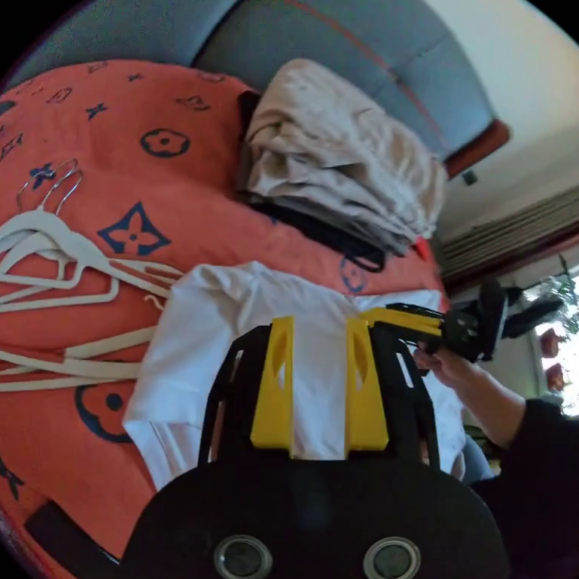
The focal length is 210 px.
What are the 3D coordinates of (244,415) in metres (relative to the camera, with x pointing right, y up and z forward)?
(-0.017, -0.044, 0.065)

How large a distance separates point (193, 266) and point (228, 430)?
168 mm

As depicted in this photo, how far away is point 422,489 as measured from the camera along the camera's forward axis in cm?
3.2

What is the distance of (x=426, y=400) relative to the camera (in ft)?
0.203

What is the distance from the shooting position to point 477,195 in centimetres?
98.2

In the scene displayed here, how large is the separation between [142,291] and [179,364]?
72mm

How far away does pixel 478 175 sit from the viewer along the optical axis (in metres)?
0.854

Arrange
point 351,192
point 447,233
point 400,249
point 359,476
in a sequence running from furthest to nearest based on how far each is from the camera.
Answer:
point 447,233
point 400,249
point 351,192
point 359,476

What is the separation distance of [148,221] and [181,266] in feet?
0.196

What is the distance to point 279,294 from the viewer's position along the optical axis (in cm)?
22.1

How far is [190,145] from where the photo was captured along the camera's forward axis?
24.8 centimetres

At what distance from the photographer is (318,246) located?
1.074ft

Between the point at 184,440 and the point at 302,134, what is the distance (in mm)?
301

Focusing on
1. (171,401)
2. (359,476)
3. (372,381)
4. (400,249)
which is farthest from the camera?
(400,249)

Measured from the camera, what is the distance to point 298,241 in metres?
0.301

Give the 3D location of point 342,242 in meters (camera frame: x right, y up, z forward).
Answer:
(0.087, 0.080, 0.347)

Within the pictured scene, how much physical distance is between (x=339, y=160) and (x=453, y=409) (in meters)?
0.658

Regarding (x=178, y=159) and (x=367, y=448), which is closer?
(x=367, y=448)

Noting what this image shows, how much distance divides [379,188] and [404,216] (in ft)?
0.289

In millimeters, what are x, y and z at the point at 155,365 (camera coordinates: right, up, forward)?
(-98, -50, 129)

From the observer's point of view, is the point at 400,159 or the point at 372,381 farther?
the point at 400,159

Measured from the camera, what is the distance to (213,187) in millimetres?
243

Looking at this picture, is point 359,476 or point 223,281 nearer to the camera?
point 359,476
